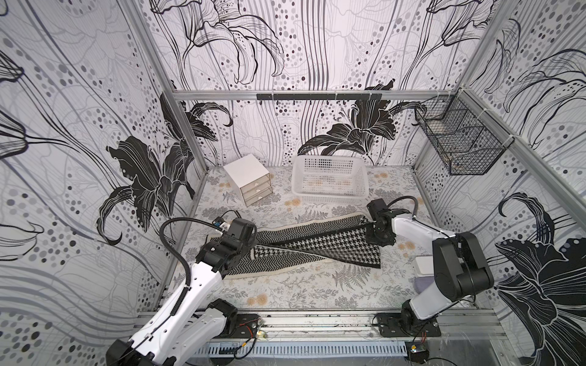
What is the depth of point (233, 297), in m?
0.82
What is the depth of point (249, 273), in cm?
86.6
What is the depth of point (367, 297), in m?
0.81
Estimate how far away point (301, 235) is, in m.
0.96
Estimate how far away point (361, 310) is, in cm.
80.1
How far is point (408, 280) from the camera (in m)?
0.85
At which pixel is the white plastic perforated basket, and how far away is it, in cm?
(317, 179), 116.8 cm
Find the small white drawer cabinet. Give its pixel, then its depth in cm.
(253, 181), 99.7 cm
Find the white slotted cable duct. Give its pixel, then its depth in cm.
(385, 348), 71.3 cm
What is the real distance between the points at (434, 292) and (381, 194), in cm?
61.1
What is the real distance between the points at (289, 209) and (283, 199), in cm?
6.6
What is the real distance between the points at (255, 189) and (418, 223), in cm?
68.9
